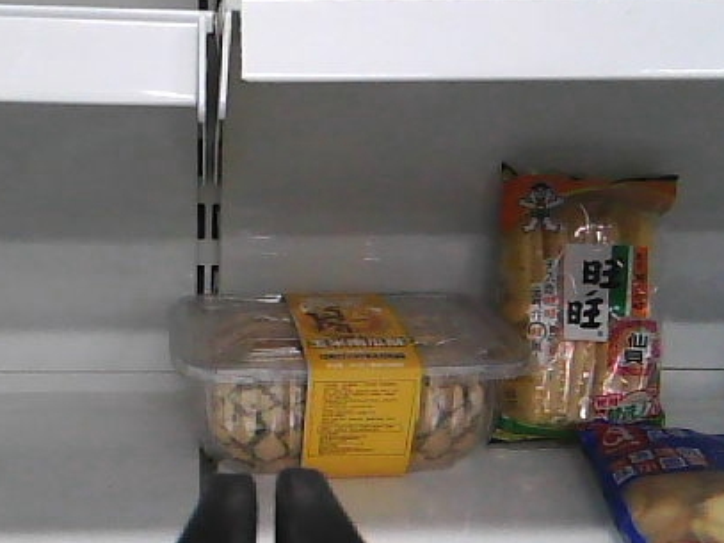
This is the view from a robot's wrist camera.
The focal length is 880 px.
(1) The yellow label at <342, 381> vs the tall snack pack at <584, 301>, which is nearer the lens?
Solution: The yellow label.
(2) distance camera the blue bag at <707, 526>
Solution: 49.0 cm.
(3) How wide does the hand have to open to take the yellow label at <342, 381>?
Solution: 7.3 cm.
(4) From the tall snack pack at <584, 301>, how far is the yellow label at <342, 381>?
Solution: 21.1 cm.
